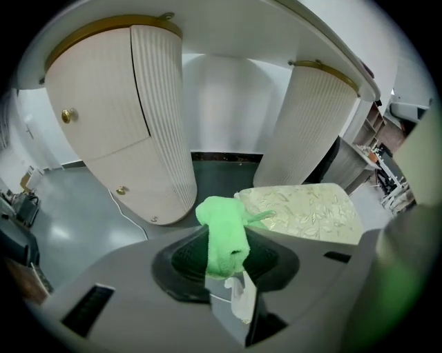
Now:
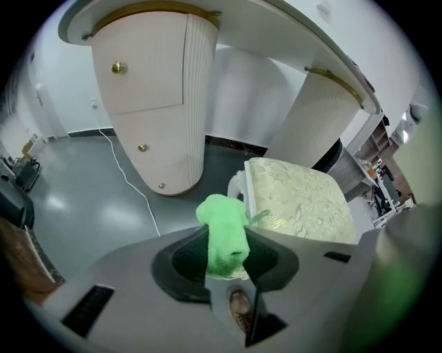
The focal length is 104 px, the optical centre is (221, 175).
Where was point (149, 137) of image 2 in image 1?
[126, 179]
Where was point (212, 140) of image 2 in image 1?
[203, 156]
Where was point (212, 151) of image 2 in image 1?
[204, 168]
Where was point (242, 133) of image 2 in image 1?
[233, 143]
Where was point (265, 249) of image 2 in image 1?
on the gripper
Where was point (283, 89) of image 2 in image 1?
[269, 90]
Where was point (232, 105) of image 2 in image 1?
[217, 117]
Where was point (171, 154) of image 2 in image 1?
[155, 189]
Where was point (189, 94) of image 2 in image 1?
[156, 123]
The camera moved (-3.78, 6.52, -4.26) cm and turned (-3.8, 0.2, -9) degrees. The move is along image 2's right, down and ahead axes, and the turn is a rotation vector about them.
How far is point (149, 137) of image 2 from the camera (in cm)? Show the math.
Same point in image 1: (126, 179)
Lens distortion: too large to triangulate
Depth ≈ 24.6 cm
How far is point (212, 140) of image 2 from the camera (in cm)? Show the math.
Same point in image 1: (203, 156)
Lens distortion: small
Corrected for the turn = (203, 156) rotated by (3.8, -0.2, 9) degrees = (206, 146)
Disparity in x = 206 − 212 = -6 px, too small to triangulate
Depth ≈ 84.2 cm
